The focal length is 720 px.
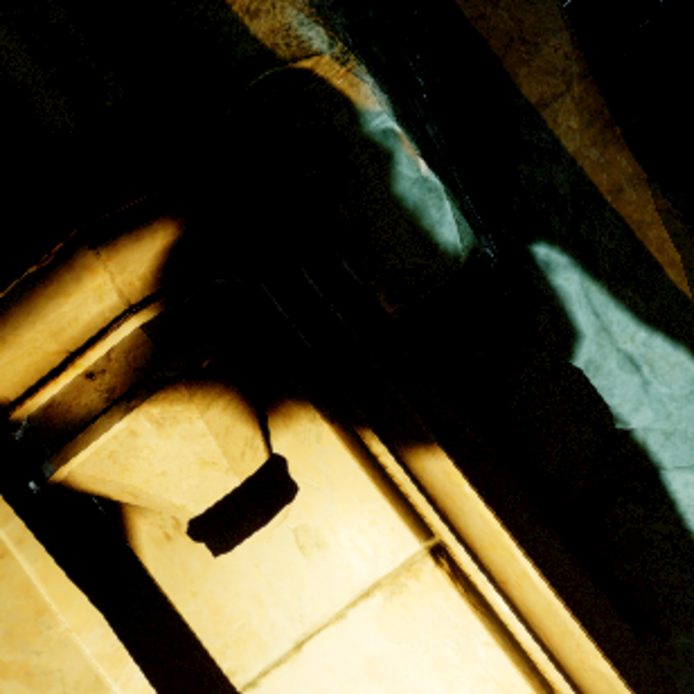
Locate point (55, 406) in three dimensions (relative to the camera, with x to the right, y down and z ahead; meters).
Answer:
(-0.47, 0.09, 1.12)

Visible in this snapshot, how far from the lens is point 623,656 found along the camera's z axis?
1.54m

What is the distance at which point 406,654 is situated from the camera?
1.39 m

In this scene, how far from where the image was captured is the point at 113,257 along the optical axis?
1022 millimetres

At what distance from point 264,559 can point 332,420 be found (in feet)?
0.98

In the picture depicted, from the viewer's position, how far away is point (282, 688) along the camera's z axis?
4.63ft

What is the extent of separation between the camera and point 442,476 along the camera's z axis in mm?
1509

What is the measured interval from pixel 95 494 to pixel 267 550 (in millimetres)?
341

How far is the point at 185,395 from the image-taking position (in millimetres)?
1128

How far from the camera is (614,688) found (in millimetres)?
1527

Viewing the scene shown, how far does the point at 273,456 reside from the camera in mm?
1344

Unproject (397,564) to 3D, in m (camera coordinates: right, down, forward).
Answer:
(0.09, 0.41, 1.38)

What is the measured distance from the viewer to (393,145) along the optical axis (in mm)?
1922

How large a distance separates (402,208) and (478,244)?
251 millimetres

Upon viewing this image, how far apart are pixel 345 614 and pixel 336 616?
0.06ft

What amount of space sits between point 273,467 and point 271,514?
82 mm

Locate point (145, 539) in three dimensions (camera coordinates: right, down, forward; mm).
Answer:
(-399, 375, 1400)
